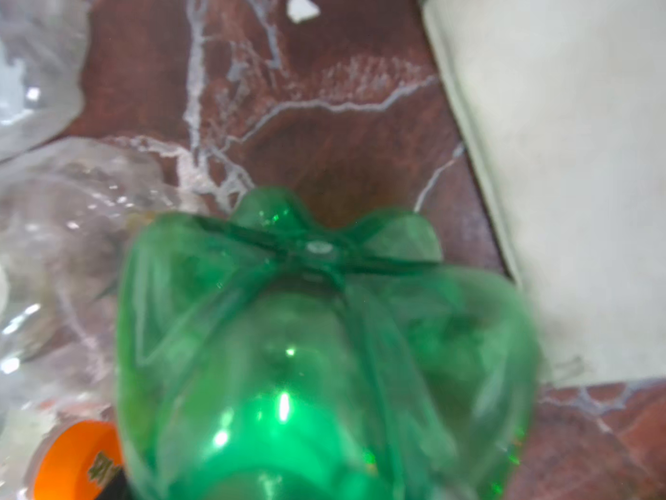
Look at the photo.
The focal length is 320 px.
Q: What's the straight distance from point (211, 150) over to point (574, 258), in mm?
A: approx. 92 millimeters
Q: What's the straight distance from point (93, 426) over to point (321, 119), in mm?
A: approx. 123 millimeters
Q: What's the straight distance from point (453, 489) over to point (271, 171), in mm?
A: approx. 81 millimeters
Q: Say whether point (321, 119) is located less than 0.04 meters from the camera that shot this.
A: no
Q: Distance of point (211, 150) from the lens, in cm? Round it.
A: approx. 9 centimeters
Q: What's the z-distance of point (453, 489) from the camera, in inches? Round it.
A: approx. 3 inches
